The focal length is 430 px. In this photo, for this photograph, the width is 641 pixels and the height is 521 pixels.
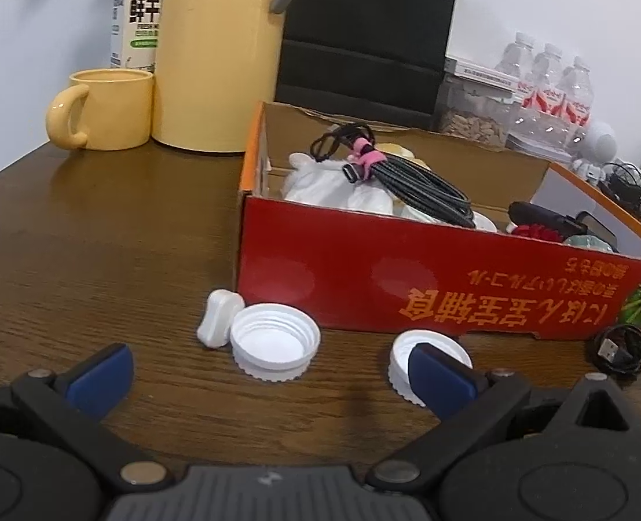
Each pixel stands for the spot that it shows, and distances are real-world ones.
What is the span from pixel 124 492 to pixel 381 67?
57.1 cm

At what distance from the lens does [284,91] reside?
546 millimetres

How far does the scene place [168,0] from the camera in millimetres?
366

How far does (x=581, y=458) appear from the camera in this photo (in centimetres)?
5.9

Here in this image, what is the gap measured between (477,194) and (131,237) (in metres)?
0.348

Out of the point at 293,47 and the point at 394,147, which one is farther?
the point at 293,47

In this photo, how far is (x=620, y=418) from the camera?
0.240 ft

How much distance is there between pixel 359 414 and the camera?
0.183 m

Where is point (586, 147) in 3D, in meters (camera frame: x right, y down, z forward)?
(0.488, -0.194, 0.656)

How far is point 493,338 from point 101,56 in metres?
0.702

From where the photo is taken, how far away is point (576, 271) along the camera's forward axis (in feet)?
0.728

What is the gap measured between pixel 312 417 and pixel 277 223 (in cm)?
8.6

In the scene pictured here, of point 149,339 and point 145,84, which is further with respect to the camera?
point 145,84

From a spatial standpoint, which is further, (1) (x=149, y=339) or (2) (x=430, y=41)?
(2) (x=430, y=41)

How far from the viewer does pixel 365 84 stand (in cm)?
54.3

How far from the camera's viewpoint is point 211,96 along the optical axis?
405mm

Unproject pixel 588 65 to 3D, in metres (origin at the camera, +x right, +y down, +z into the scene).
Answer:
(0.482, -0.328, 0.596)
